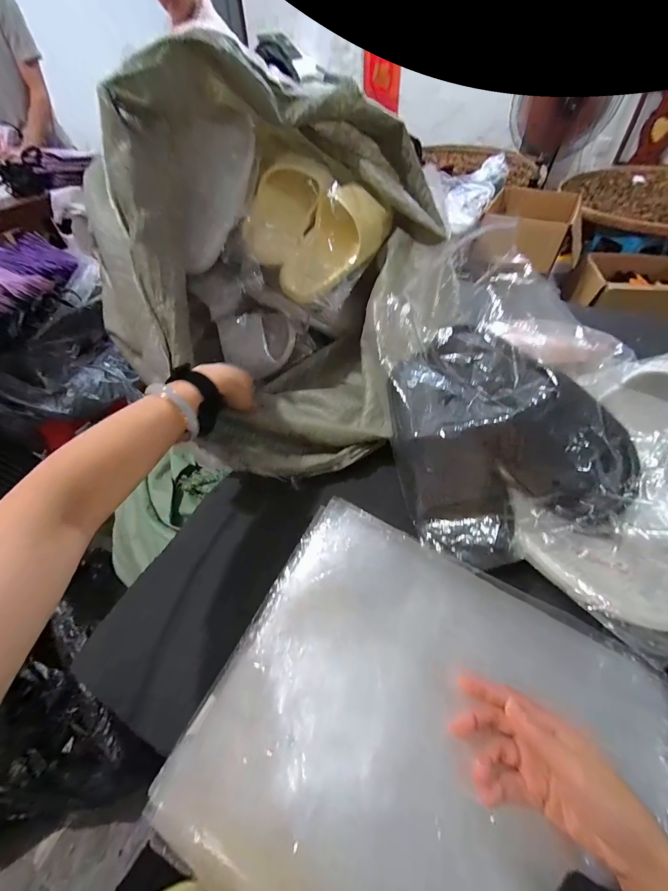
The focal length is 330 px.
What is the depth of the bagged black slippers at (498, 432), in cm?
37.2
